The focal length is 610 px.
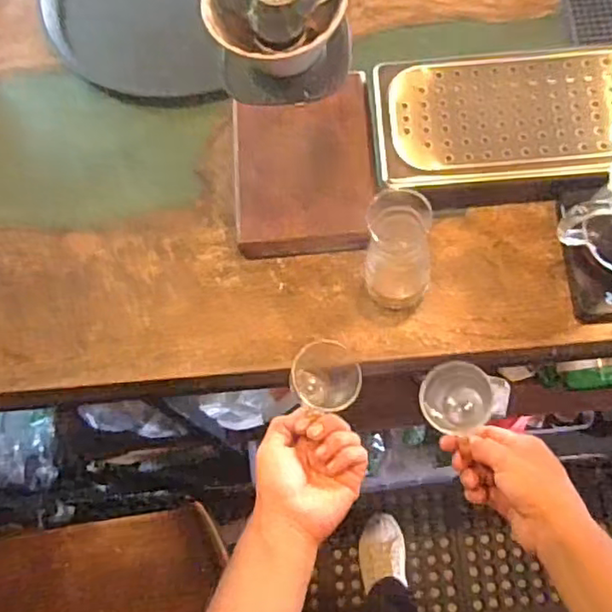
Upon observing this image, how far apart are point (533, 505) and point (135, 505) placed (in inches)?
48.97

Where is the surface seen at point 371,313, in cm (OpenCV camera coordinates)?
(7.4, 1.1, 67.3)

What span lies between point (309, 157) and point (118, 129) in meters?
0.26

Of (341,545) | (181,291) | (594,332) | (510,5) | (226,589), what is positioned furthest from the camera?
(341,545)

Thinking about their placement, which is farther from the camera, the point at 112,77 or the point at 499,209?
the point at 112,77

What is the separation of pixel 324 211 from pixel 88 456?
39.76 inches

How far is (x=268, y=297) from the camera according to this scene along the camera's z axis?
699 millimetres

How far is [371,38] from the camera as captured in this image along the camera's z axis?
79.7 centimetres

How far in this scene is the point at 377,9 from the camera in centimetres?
80.1

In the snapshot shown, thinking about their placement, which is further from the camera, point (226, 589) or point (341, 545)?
point (341, 545)

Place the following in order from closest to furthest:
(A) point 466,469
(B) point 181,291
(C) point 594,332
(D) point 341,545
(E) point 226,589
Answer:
(E) point 226,589 → (A) point 466,469 → (C) point 594,332 → (B) point 181,291 → (D) point 341,545

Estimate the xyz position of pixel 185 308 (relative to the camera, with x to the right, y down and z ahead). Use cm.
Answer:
(-13.1, 0.8, 70.3)

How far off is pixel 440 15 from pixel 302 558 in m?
0.68

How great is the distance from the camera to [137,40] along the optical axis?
34.35 inches

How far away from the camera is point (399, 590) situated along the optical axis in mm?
1294

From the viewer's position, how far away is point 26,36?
2.913ft

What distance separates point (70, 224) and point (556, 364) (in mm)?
767

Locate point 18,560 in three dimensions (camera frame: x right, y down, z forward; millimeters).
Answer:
(-387, 349, 832)

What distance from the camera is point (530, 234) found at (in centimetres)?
68.1

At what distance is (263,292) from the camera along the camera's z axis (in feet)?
2.30

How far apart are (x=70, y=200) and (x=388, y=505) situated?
3.129ft

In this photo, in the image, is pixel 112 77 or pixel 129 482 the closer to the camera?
pixel 112 77

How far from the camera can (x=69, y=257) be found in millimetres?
760
